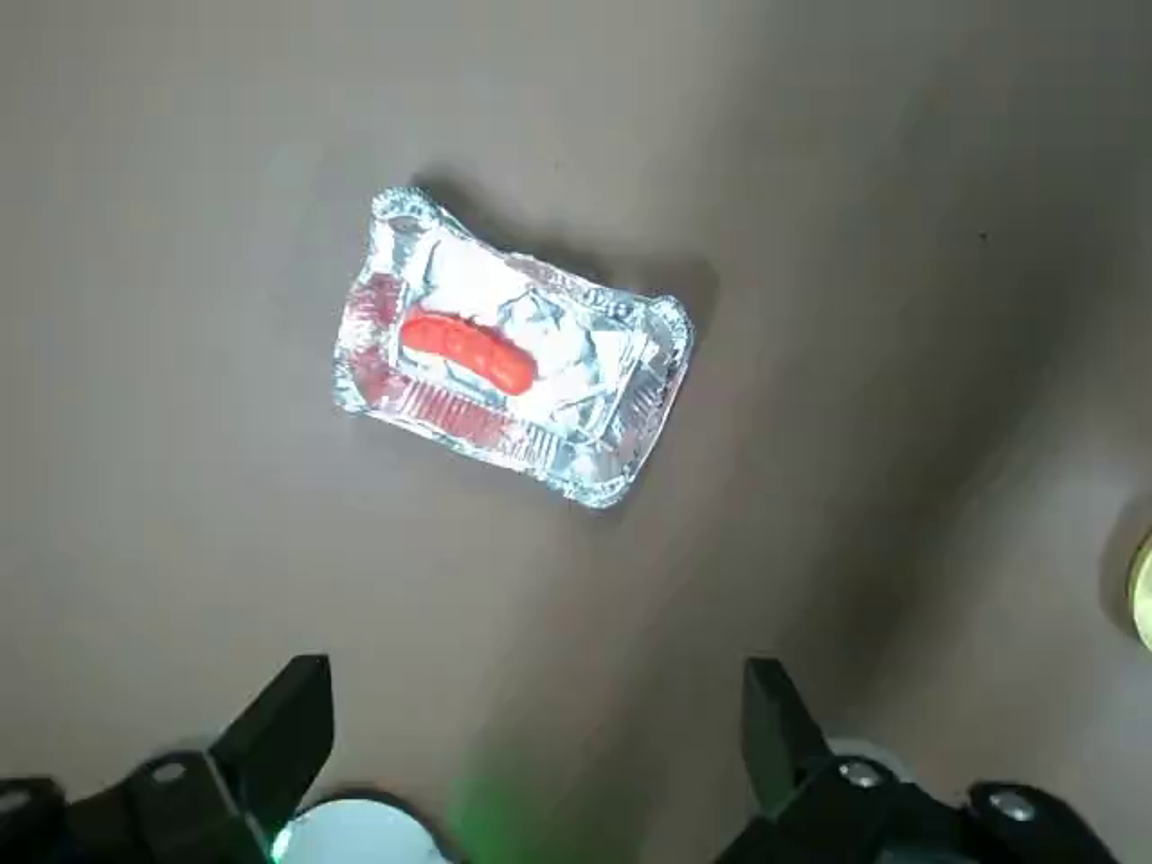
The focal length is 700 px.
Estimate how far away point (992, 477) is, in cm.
54.5
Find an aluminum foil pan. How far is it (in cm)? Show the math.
Pixel: (537, 369)
Endpoints: (351, 287), (667, 413)
Size in pixels = sqrt((667 - 351)^2 + (413 - 287)^2) = 340 px
True size ≈ 22.7 cm
Distance from the camera = focal length * true size / size in pixels = 700 * 22.7 / 340 = 46.7 cm
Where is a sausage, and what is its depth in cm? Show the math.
Pixel: (441, 333)
Endpoints: (407, 319), (533, 377)
Size in pixels = sqrt((533 - 407)^2 + (377 - 319)^2) = 139 px
True size ≈ 9.7 cm
Distance from the camera = focal length * true size / size in pixels = 700 * 9.7 / 139 = 48.8 cm
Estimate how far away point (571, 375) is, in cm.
50.8
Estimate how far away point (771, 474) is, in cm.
54.6
